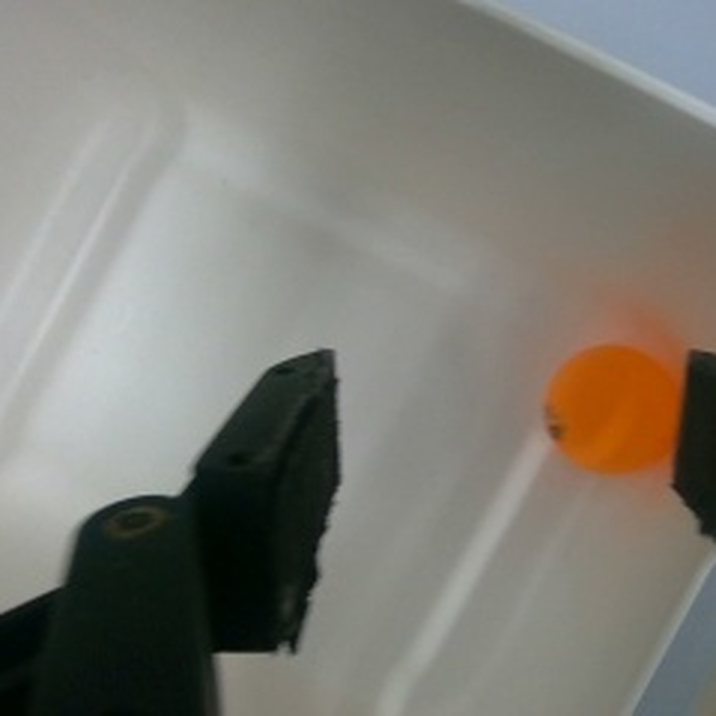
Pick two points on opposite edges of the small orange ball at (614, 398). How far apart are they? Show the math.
Real size ~ 4.1 cm
Endpoints: (614, 344), (614, 472)
Size in the image = 472 - 344 = 128 px
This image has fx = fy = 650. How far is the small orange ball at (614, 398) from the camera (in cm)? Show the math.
Depth = focal length * real size / size in the image = 650 * 4.1 / 128 = 20.8 cm
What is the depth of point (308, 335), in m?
0.242
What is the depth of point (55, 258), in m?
0.249
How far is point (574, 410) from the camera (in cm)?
20.9
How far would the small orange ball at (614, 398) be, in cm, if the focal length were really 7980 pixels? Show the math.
Depth = focal length * real size / size in the image = 7980 * 4.1 / 128 = 255.6 cm
